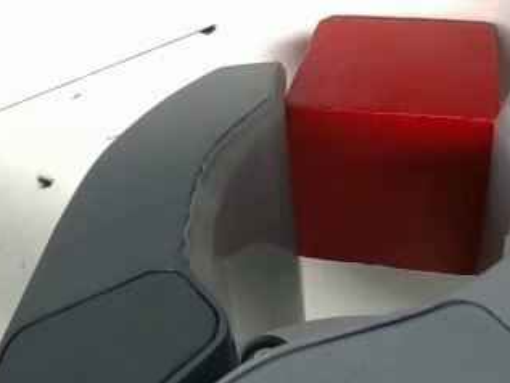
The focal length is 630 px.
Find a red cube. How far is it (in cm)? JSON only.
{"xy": [394, 98], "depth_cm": 11.5}
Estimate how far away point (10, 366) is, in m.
0.07
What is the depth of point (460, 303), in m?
0.06
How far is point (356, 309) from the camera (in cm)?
20.8
